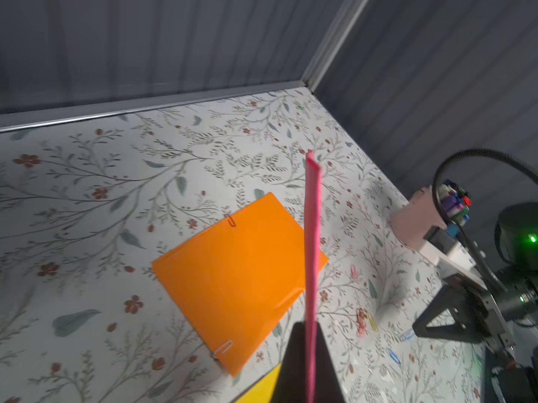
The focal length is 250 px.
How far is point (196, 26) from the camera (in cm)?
40.6
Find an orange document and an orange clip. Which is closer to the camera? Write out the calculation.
Orange document: at (233, 275), depth: about 32.8 cm
Orange clip: at (231, 220), depth: about 36.9 cm
Depths: 32.8 < 36.9
Closer to the camera: orange document
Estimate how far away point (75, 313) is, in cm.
23.3
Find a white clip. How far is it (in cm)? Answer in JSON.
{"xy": [224, 349], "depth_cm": 27.6}
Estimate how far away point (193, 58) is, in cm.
44.8
